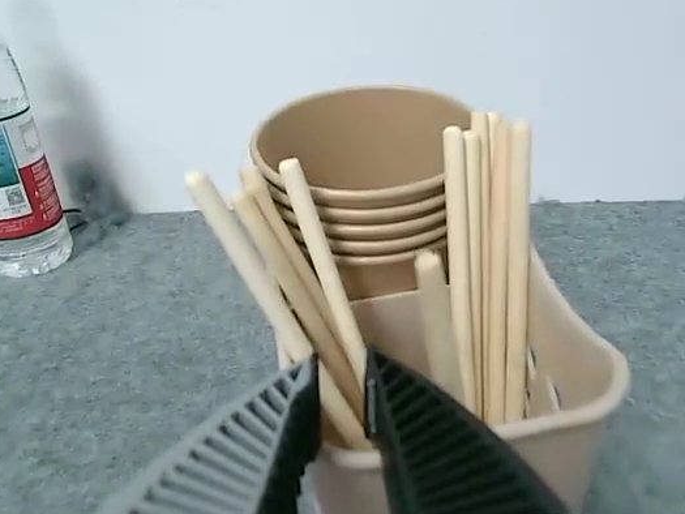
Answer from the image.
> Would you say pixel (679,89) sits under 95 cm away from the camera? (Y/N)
Y
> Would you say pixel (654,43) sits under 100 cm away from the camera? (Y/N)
Y
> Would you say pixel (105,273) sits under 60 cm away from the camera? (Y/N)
Y
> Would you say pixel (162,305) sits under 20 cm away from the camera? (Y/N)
N
